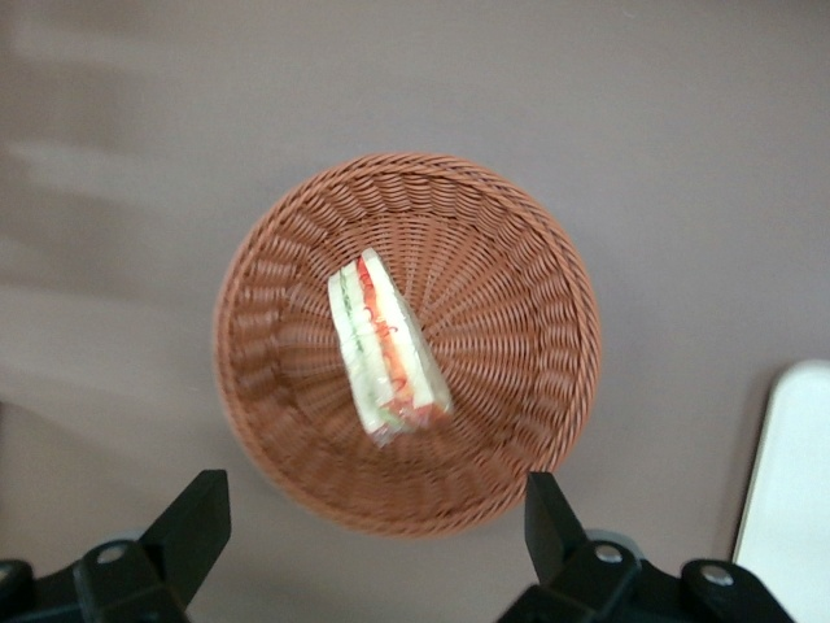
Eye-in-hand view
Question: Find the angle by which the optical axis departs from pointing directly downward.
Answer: 3°

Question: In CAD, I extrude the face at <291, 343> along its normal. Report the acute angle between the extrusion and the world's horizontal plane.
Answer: 89°

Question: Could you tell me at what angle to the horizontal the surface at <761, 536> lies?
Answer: 0°

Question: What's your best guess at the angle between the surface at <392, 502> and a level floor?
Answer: 53°

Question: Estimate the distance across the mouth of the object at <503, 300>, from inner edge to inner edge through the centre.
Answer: 273 mm

